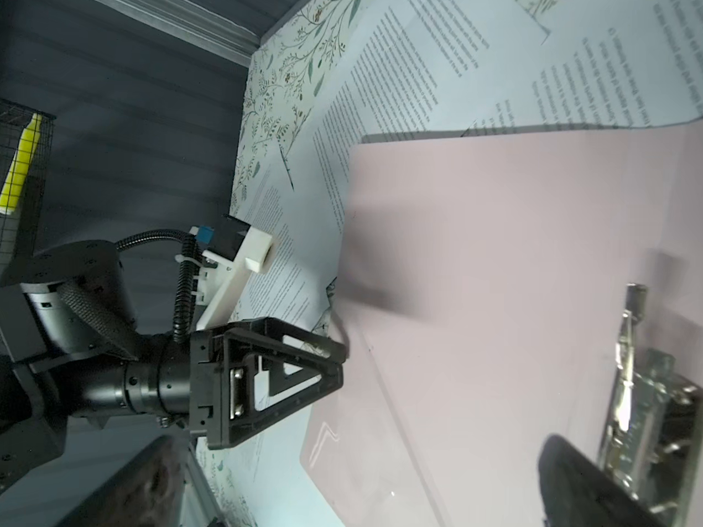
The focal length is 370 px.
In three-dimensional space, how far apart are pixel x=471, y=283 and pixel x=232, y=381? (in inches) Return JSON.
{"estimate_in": 7}
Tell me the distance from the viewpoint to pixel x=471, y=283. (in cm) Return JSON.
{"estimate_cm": 25}
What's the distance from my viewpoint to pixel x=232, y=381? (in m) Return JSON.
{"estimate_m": 0.24}
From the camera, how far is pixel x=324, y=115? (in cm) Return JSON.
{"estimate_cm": 44}
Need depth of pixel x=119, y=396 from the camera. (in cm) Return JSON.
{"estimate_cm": 27}
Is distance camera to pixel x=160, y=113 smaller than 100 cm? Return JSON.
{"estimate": true}
